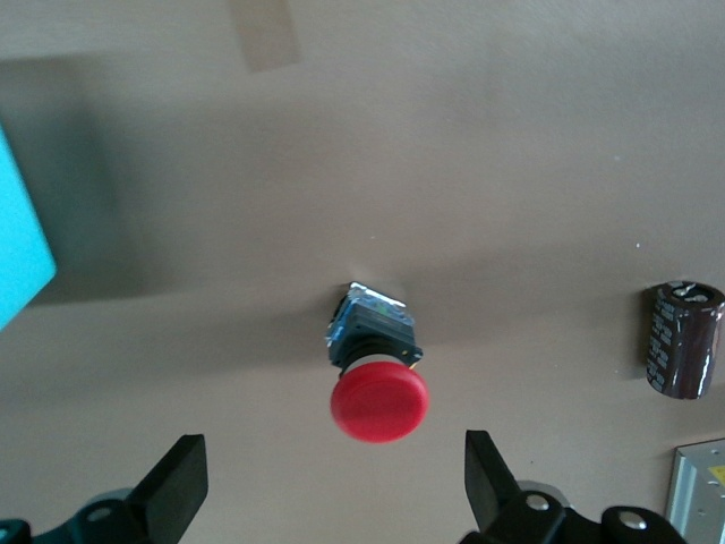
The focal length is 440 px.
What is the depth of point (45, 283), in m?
0.204
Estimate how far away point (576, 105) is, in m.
0.200
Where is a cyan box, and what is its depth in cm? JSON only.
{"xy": [26, 260], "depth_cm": 19.1}
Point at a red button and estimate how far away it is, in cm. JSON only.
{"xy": [378, 402], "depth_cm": 16.8}
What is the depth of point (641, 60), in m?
0.194
